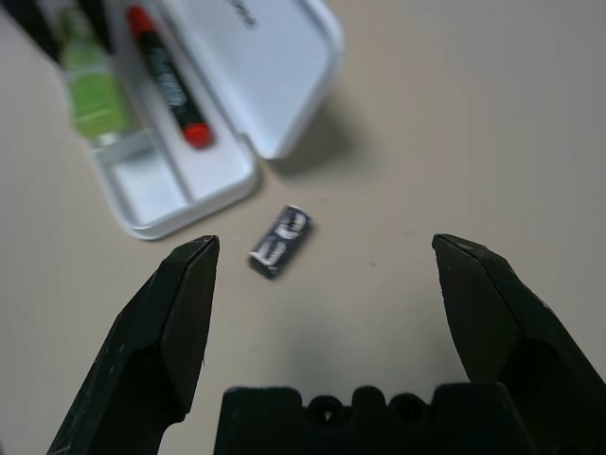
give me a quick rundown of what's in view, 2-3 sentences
An open white case sits at the upper left of a plain light tabletop, with a marker and a green item in its compartments. A small dark item with white printing lies on the table just outside the case. The black gripper fingers come in from the bottom left and right.
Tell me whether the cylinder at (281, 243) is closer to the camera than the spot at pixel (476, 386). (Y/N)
N.
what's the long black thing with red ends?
It's a marker pen.
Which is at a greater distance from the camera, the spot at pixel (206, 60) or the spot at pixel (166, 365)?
The spot at pixel (206, 60).
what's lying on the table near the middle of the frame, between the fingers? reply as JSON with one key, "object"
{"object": "small dark item with white printing"}
